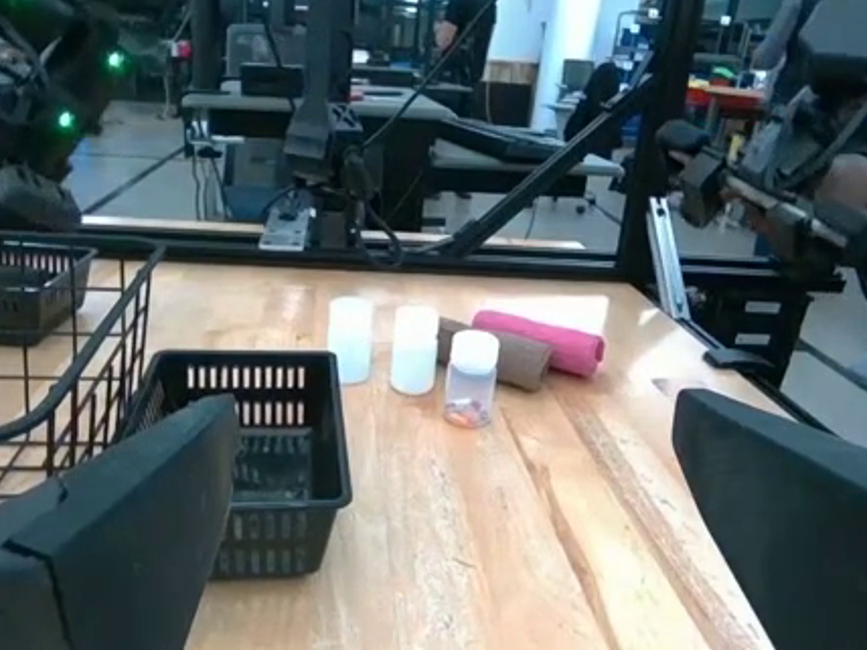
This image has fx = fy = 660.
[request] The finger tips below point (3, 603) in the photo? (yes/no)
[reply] no
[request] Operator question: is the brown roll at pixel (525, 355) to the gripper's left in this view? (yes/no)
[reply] no
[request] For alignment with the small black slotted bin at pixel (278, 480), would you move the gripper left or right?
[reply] left
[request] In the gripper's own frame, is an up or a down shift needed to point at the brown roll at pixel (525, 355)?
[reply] down
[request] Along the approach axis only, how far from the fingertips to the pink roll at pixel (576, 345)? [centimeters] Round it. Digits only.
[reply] 39
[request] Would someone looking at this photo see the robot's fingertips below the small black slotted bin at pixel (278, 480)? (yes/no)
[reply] no
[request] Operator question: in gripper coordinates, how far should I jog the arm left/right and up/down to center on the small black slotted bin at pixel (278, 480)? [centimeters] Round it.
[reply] left: 8, down: 18
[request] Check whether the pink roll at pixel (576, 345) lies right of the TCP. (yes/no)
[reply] yes
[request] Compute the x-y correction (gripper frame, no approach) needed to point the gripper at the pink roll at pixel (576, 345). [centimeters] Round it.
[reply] right: 13, down: 16
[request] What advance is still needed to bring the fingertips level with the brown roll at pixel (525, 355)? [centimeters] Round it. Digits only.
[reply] 37
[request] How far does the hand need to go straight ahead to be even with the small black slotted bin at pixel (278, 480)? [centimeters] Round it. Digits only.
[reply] 23
